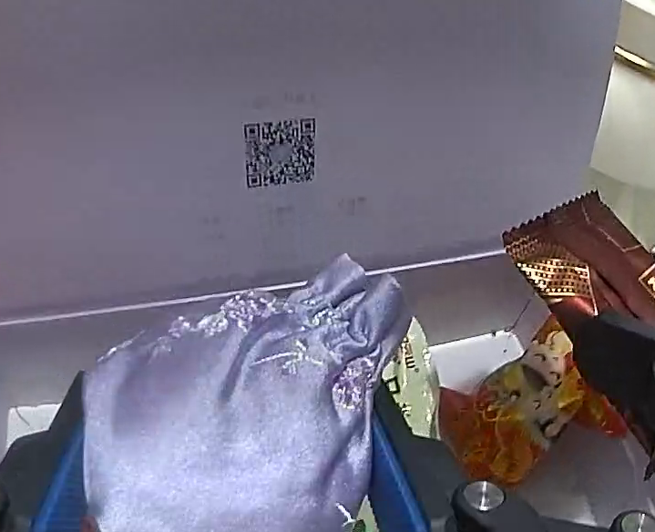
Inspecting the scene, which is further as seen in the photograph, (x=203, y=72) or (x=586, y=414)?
(x=586, y=414)

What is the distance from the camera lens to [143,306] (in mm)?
159

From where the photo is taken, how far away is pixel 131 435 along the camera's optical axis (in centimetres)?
8.6

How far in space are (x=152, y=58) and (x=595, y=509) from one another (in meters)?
0.211

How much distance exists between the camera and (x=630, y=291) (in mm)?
117

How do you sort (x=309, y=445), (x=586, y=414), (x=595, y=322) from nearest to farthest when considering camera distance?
(x=309, y=445) → (x=595, y=322) → (x=586, y=414)

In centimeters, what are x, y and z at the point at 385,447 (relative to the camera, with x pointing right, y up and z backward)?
(1.1, -3.1, -9.4)

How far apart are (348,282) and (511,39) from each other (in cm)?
8.7

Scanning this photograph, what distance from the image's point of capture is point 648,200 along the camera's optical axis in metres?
0.202

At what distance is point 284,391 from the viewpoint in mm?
91

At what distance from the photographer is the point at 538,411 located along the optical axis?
172 millimetres

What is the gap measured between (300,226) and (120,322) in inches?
2.43

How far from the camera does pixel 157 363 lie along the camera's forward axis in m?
0.094

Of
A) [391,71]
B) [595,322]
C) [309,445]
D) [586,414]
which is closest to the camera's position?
[309,445]

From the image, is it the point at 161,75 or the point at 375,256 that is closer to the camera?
the point at 161,75

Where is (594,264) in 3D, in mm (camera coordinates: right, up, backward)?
(63, 0, -121)

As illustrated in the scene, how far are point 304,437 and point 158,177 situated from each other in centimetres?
8.0

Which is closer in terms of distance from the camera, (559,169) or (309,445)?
(309,445)

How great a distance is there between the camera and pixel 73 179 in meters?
0.129

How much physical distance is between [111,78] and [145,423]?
0.259 feet

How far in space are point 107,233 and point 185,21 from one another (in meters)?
0.061

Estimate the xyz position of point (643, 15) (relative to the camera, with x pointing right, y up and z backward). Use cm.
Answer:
(11.3, 8.2, -15.7)

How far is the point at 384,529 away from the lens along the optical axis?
0.294 ft
